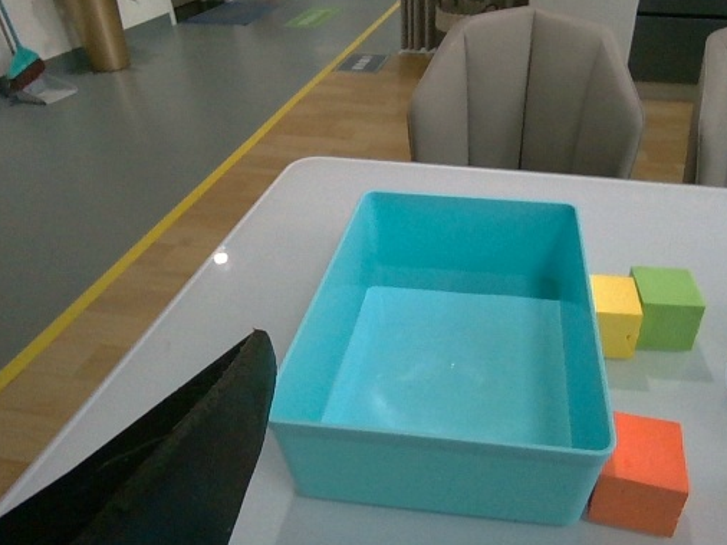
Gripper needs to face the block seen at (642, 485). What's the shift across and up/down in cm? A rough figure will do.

right 13 cm and down 28 cm

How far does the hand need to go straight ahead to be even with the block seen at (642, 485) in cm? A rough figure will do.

18 cm

